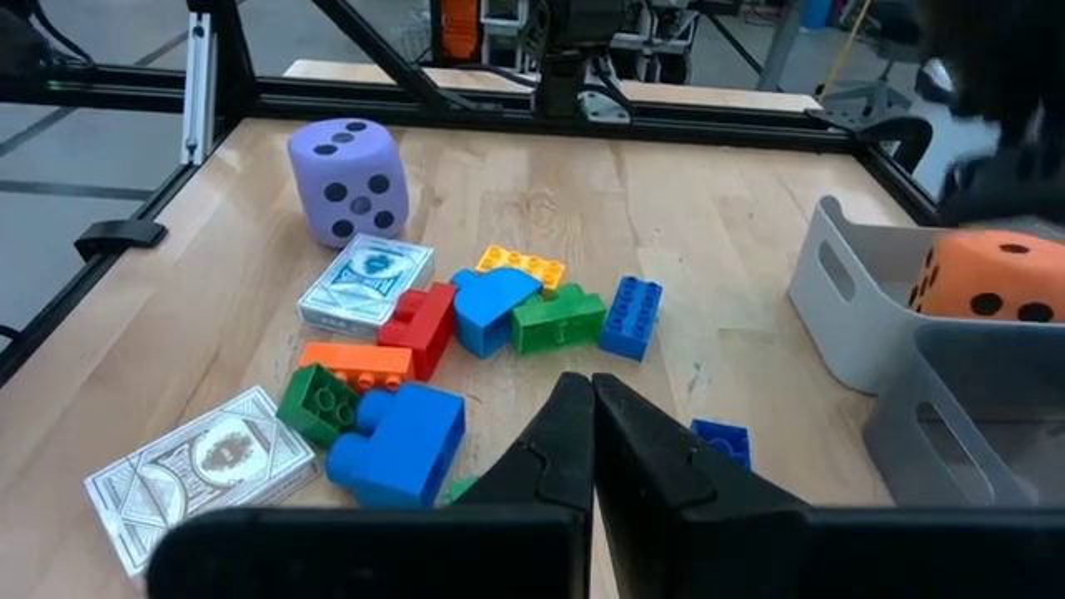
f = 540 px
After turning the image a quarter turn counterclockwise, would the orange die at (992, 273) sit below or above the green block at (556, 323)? above
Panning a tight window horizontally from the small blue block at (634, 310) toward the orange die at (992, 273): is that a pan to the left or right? right
